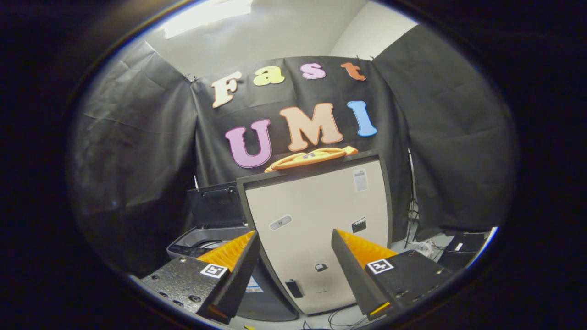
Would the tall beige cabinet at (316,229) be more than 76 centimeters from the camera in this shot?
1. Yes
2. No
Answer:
2.
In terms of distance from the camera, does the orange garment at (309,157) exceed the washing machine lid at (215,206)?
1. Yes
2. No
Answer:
2.
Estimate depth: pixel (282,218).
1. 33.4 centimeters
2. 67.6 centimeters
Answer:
1.
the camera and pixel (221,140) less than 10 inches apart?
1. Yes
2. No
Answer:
2.
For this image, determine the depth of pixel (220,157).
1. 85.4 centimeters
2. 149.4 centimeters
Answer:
1.
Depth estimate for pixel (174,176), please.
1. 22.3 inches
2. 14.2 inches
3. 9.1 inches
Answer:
1.
